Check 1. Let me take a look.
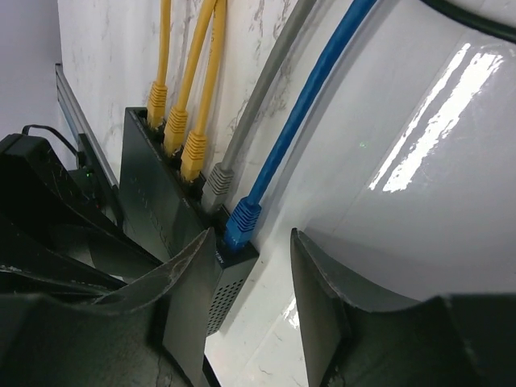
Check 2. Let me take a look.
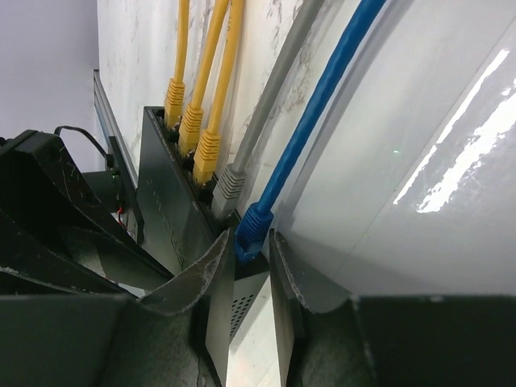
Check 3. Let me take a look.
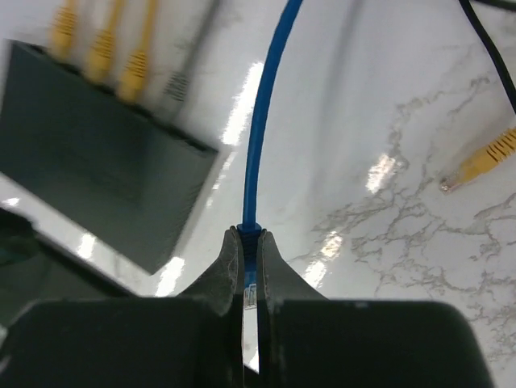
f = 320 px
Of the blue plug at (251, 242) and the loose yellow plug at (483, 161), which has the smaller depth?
blue plug
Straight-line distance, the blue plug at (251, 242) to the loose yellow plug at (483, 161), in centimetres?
12.7
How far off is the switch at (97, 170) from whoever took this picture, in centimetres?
21.5
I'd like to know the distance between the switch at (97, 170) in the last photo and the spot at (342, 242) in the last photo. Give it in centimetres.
17.3
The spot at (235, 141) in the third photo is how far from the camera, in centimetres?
20.9
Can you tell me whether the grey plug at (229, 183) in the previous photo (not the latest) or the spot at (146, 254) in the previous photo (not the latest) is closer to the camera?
grey plug at (229, 183) in the previous photo (not the latest)
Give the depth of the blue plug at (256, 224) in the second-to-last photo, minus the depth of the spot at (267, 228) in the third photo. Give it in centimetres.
-7.7
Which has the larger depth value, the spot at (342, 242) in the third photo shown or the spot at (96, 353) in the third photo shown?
spot at (342, 242) in the third photo shown
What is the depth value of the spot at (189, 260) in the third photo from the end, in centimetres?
10.3
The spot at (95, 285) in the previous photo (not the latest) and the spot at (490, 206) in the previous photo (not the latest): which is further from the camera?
spot at (95, 285) in the previous photo (not the latest)
